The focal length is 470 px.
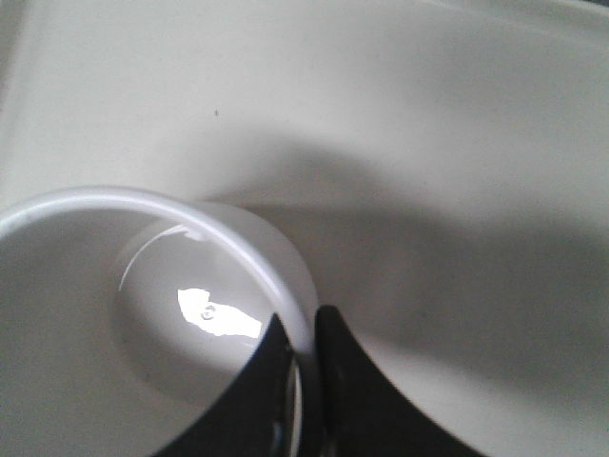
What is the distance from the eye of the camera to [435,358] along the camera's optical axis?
173mm

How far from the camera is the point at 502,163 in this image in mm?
169

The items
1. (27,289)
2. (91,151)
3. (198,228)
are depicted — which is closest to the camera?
(198,228)

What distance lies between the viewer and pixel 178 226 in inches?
6.88

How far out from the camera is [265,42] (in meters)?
0.182

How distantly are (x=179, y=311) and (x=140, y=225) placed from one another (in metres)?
0.037

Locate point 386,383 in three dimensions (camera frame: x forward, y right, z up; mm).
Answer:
(80, 14, -28)

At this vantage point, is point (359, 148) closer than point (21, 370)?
No

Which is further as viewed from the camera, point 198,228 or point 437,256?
point 437,256

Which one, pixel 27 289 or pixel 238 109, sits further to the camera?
pixel 238 109

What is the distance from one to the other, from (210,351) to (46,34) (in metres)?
0.147

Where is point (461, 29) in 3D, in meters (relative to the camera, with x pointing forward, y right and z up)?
(0.171, 0.058, 0.068)

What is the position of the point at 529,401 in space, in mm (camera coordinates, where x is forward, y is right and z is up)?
(168, 81, -65)

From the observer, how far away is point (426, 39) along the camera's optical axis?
6.80 inches

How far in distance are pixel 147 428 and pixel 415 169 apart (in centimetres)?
13.0

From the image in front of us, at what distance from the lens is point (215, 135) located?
18.5cm

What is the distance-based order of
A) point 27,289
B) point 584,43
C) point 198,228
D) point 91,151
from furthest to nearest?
1. point 91,151
2. point 584,43
3. point 27,289
4. point 198,228

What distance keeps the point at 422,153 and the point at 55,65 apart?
6.06 inches

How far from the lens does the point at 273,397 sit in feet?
0.250

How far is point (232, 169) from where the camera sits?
0.184 m

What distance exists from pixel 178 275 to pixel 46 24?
0.120 meters

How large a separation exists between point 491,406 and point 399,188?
85mm

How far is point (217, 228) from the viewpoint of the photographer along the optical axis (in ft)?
0.328
